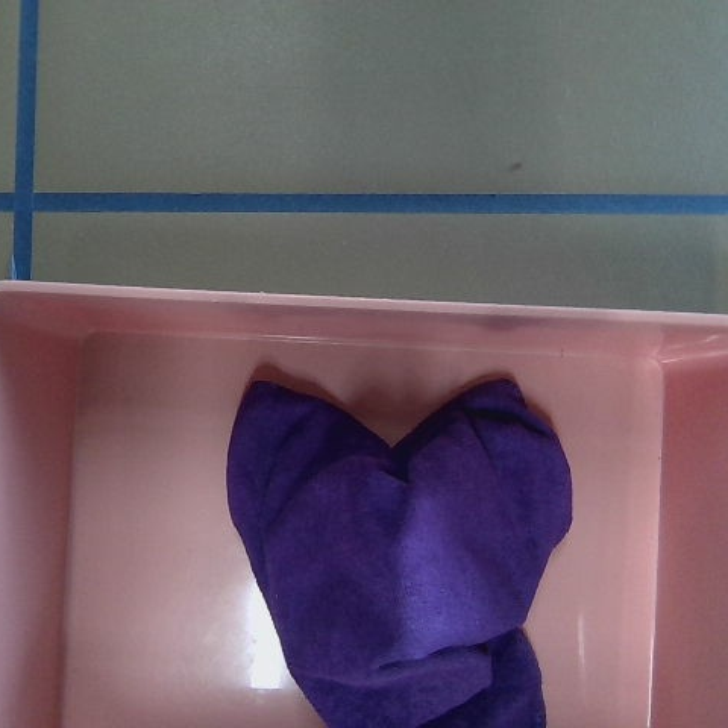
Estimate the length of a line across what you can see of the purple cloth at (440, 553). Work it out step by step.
Real span: about 14.4 cm
Opposite edges: (247, 553), (549, 553)
Span in the image = 549 - 247 = 302 px
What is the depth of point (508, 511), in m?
0.328
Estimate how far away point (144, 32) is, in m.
0.378
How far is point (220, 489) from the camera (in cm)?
36.6
